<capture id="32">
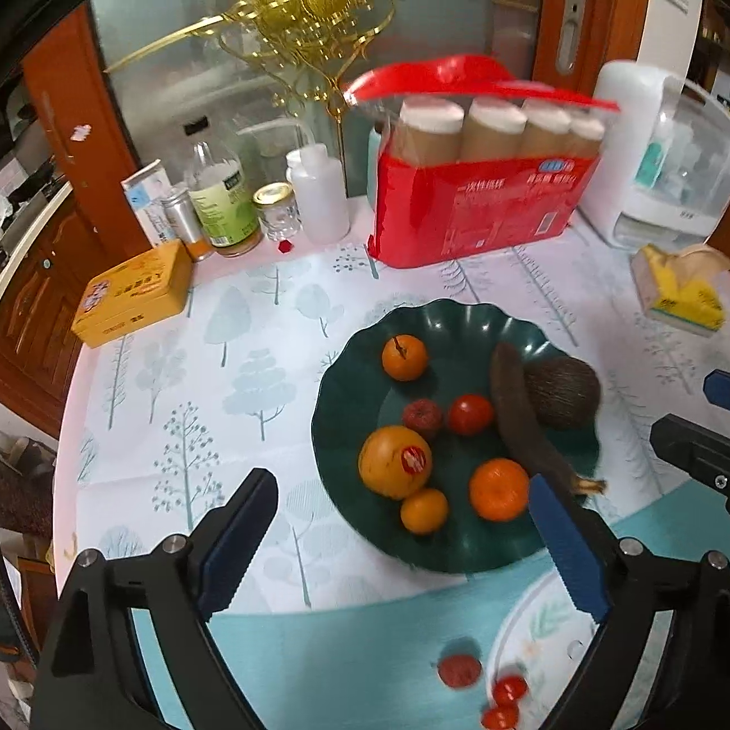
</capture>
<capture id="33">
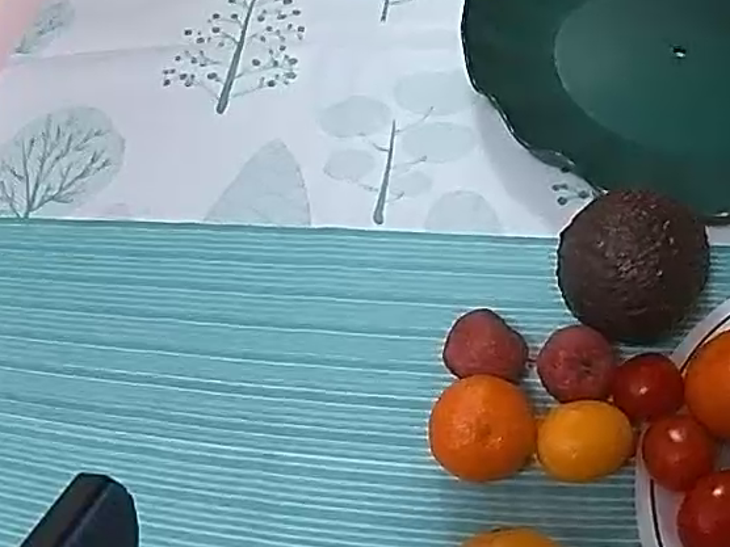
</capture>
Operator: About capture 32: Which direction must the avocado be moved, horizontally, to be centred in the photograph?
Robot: Left.
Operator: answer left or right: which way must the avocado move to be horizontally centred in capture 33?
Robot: Left.
